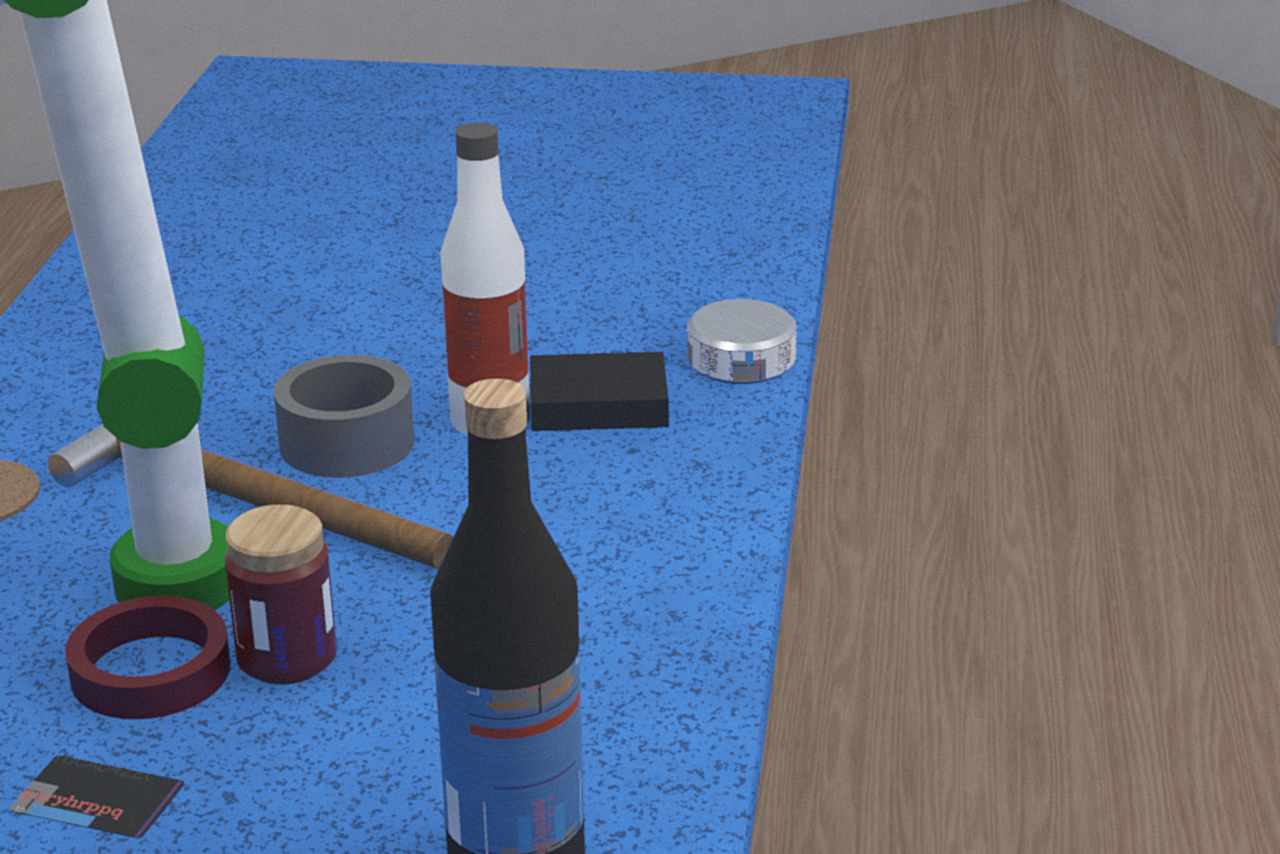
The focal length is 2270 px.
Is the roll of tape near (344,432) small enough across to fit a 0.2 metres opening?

Yes

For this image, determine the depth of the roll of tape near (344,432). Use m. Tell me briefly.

Looking through the camera, the roll of tape near (344,432) is about 1.61 metres away.

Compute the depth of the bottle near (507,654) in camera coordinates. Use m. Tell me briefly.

The estimated depth of the bottle near (507,654) from the camera is 1.14 metres.

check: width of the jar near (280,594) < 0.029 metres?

No

